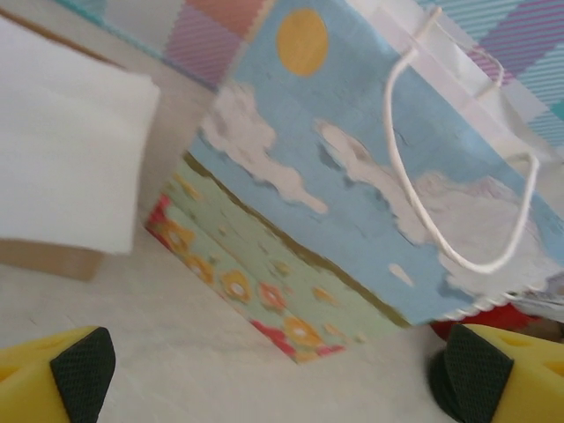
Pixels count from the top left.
(1) Is the gift bag at x=352, y=203 nearer the camera than the point at x=113, y=325, or is it the reverse? Answer in JSON.
Solution: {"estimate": "gift bag at x=352, y=203"}
(2) Estimate the camera's range to the point at x=522, y=108. Answer in centimeters. Answer in JSON.
Solution: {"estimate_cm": 52.4}
(3) Could you check which is nearer to the camera, the point at x=523, y=103 or the point at x=175, y=396? Answer in JSON.
Solution: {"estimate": "point at x=175, y=396"}
(4) what is distance of the point at x=278, y=285 to the camera
Answer in centimeters. Answer in JSON.
Solution: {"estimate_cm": 29.1}
(5) Compute the depth of the point at x=312, y=315 in camera coordinates. Answer in centimeters. Answer in JSON.
Solution: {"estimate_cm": 29.5}
